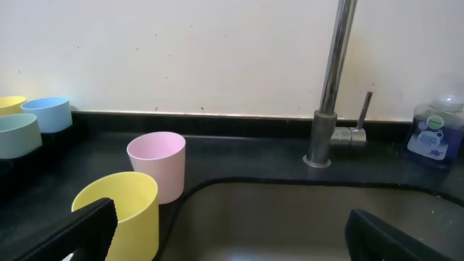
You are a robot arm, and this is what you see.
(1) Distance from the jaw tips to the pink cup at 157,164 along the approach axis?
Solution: roughly 16.5 centimetres
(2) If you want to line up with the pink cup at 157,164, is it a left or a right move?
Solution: left
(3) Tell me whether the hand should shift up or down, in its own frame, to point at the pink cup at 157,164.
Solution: down
